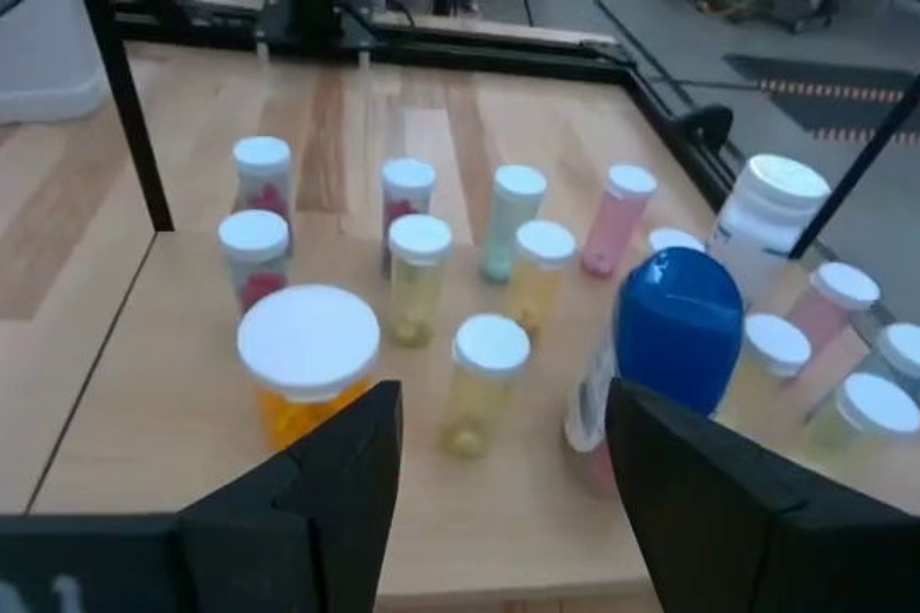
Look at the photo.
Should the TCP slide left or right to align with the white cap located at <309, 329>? left
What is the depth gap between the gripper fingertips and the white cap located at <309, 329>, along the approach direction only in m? 0.077
